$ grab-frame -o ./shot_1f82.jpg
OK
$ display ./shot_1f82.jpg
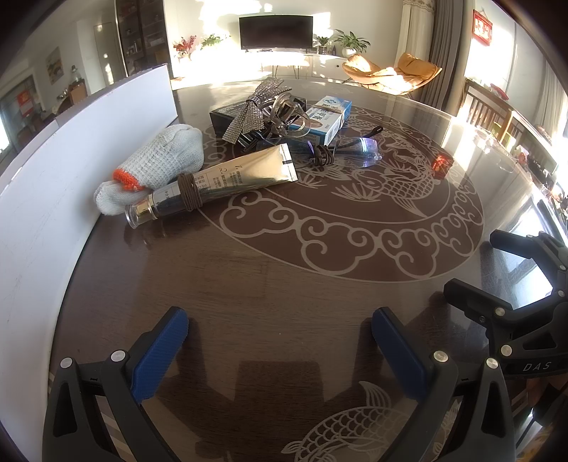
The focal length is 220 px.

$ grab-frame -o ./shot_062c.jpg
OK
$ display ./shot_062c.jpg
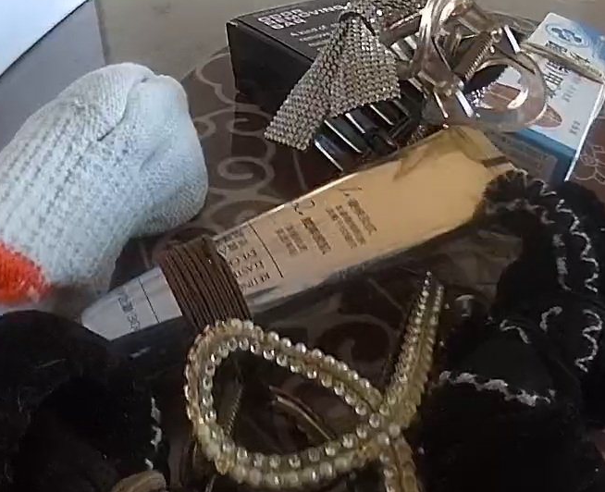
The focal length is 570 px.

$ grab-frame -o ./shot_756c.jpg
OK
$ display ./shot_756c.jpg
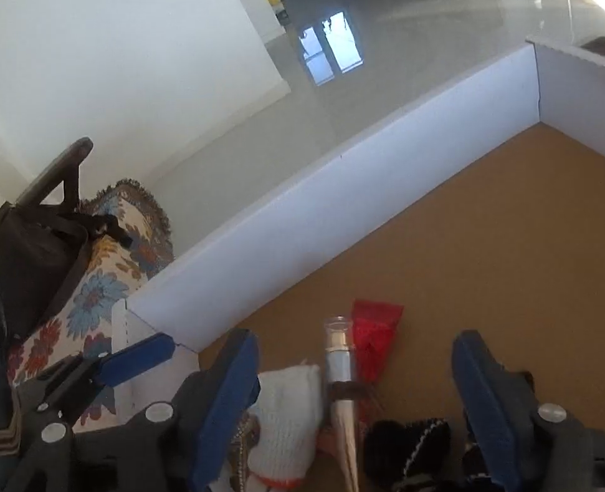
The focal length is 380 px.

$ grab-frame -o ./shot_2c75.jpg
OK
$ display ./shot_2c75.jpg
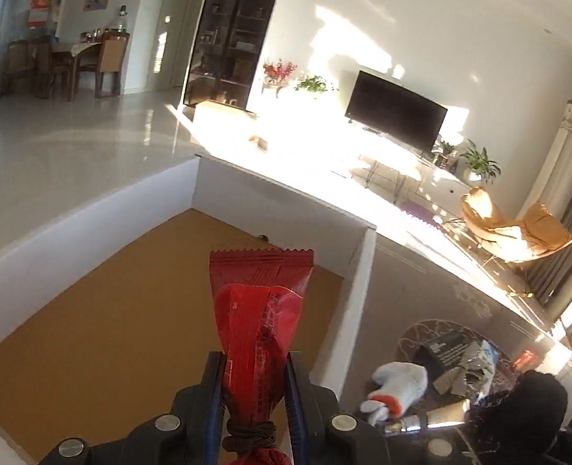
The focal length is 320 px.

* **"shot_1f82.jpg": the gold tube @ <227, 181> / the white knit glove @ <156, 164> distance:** 3in
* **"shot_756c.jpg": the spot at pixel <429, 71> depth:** 74in
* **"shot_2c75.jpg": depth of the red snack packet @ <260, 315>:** 4in
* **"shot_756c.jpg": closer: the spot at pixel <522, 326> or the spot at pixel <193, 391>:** the spot at pixel <193, 391>
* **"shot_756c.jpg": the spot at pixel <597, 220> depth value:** 9in
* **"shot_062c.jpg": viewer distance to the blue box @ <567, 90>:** 8in
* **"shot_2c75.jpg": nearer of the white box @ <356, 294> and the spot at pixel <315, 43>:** the white box @ <356, 294>
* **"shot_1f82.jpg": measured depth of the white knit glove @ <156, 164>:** 6in
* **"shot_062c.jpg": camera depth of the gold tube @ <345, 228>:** 5in
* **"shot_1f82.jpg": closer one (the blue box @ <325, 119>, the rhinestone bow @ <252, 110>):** the rhinestone bow
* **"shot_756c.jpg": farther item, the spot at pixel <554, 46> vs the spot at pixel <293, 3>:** the spot at pixel <293, 3>
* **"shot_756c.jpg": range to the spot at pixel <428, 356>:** 10in
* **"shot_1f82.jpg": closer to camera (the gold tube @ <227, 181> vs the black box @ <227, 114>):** the gold tube
